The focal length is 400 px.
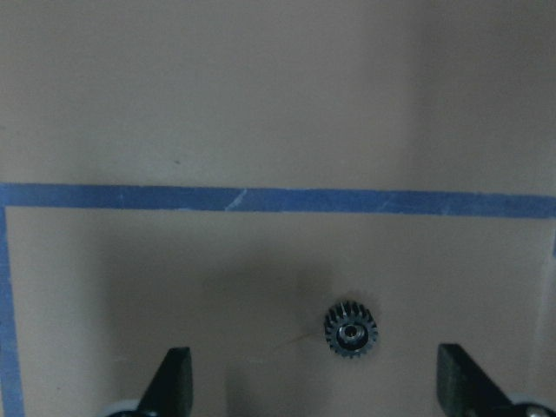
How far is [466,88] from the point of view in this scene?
0.16 metres

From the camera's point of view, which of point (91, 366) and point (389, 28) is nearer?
point (389, 28)

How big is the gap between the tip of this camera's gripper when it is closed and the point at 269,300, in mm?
29

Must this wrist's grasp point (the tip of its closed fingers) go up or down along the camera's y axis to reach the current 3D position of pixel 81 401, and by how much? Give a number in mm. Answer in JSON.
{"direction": "down", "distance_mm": 31}

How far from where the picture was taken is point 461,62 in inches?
6.17

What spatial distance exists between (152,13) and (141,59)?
1.8 centimetres

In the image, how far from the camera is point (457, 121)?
0.16m

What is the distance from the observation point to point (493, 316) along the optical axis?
176 millimetres

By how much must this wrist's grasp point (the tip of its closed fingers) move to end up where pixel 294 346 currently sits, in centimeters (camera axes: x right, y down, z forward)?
(-0.6, 0.3, 1.9)

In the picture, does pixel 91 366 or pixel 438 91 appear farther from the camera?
pixel 91 366

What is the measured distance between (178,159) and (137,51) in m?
0.04

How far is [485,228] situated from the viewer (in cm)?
16.9

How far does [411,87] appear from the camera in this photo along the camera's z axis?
0.16 metres

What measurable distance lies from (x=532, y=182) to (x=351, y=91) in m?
0.08

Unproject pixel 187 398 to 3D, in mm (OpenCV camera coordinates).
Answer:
(-33, 66, 141)

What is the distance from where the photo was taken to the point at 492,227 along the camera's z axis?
0.553ft

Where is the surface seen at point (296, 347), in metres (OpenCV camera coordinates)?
(0.007, 0.061, 0.179)

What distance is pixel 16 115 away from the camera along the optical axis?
0.530 feet

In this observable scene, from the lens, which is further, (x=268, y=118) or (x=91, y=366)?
(x=91, y=366)

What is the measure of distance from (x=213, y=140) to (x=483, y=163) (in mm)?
110

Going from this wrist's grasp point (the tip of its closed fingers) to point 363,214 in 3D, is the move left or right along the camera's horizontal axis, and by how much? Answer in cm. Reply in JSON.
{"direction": "right", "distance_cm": 2.2}

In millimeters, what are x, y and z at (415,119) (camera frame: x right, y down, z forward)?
(54, -36, 161)

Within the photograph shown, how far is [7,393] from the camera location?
0.18 metres

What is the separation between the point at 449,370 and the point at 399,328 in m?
0.04

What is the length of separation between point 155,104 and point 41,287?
0.10 m
